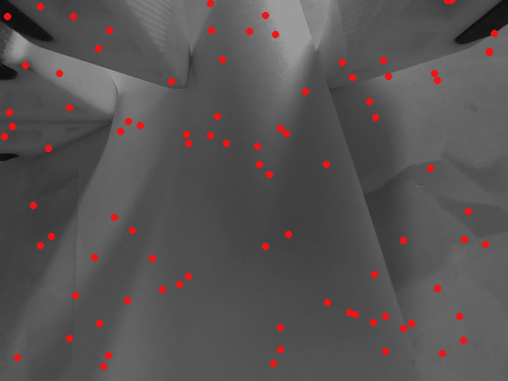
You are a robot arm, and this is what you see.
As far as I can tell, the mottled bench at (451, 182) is 7.3 centimetres from the camera.
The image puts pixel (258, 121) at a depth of 9.0 centimetres.
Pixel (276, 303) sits 7.4 centimetres from the camera.
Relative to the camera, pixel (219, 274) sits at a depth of 8.1 centimetres.
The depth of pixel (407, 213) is 7.4 centimetres.
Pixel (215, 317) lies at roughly 7.8 centimetres from the camera.
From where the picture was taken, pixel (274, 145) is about 8.7 centimetres away.
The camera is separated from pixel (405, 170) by 7.7 centimetres.
